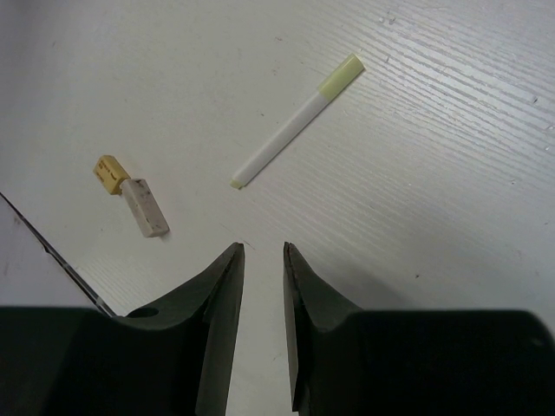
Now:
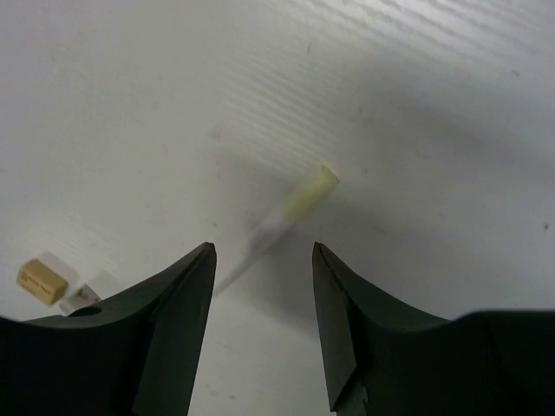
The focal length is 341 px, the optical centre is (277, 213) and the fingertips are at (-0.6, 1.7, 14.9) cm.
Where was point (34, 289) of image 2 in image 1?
[105, 175]
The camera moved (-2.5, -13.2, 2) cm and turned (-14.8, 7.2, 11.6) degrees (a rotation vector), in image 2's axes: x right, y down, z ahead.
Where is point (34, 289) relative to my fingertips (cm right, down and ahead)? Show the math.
Same point in image 1: (105, 175)
Lens distortion: small
With the camera's turn undone = (105, 175) rotated by (14.8, -7.2, -11.6) degrees = (22, 121)
Parallax in y = 121 - 289 = -168 px
Pixels from centre = 121 - 213 = -92 px
Depth = (focal length * move down - pixels from centre * move ahead) / parallax = (341 * (-13.2) - (-92) * 2) / (-168) = (-4501.2 - (-184)) / (-168) = -4317.2 / (-168) = 25.7 cm
Right of the camera ~ -18.6 cm
Down from the camera ~ 5.8 cm
Offset = (right, down, depth) - fingertips = (-18.6, 5.8, 25.7) - (-0.6, 1.7, 14.9) = (-18.0, 4.1, 10.8) cm
Between the fingers? no
